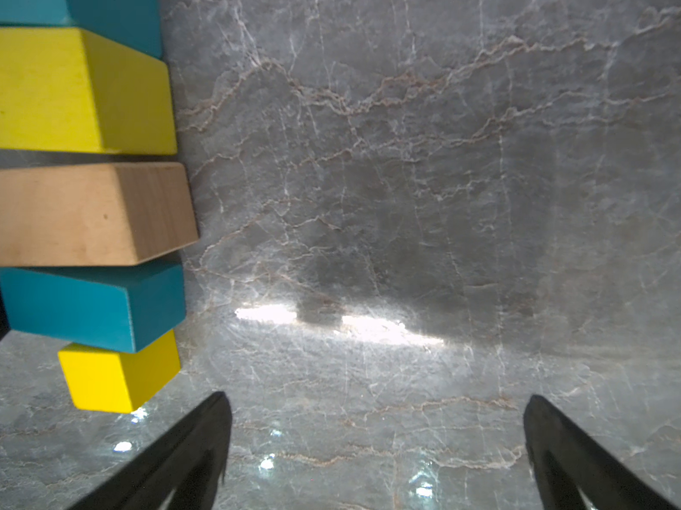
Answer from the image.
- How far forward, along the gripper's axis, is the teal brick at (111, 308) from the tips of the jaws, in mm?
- roughly 17 millimeters
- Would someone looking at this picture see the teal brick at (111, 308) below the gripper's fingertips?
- no
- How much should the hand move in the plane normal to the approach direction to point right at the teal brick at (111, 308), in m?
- 0.090 meters left, 0.026 meters up
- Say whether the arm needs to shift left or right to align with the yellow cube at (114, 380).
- left
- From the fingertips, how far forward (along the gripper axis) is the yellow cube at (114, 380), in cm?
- roughly 1.3 centimeters
